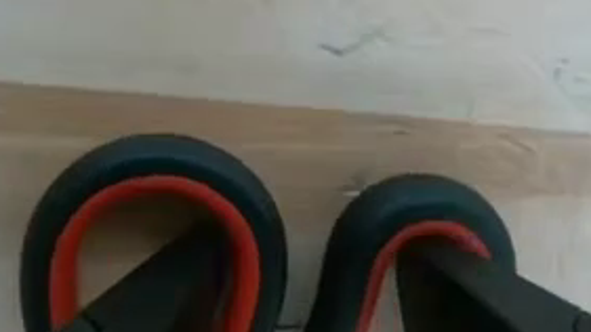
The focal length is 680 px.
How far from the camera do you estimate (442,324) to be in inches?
3.56

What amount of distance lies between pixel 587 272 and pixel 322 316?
4.2 centimetres

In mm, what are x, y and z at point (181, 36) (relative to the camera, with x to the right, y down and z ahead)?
(-16, -18, 91)

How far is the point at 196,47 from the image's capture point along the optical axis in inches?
3.62

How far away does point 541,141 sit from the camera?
0.101m

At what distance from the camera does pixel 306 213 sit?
9.9cm

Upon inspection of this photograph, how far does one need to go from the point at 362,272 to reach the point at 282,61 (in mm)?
32

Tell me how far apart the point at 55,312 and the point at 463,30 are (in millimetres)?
69

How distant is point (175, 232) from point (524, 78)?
0.179 ft

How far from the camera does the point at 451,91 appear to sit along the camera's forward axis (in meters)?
0.098

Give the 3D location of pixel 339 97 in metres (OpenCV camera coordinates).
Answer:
(0.006, -0.010, 0.095)

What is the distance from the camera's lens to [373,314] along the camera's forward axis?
108mm

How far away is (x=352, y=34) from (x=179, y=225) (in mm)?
37

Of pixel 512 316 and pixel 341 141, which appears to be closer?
pixel 512 316

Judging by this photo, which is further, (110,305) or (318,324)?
(318,324)

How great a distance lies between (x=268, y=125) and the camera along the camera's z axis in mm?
95

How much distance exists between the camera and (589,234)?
0.349 feet

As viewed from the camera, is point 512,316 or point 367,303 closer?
point 512,316

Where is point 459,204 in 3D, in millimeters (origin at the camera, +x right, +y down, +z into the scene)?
(23, 5, 99)

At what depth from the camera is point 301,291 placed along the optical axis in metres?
0.103

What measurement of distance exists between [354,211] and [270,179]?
0.042ft
